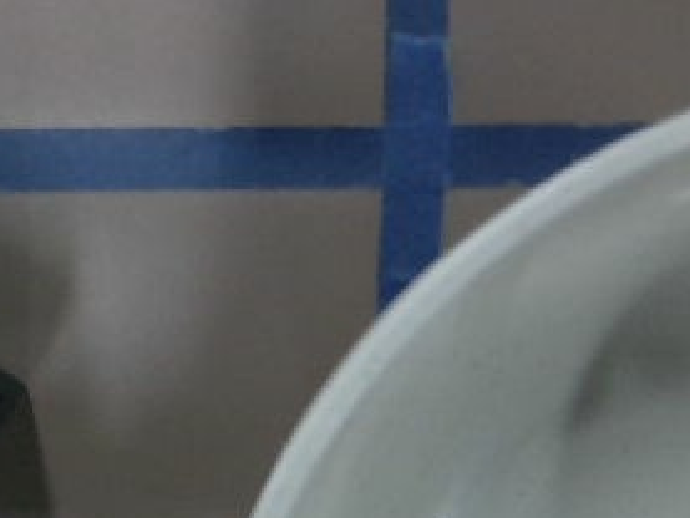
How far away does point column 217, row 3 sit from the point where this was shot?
approximately 18.4 cm

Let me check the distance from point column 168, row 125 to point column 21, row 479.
approximately 6.3 cm

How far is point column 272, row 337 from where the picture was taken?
approximately 18.9 cm

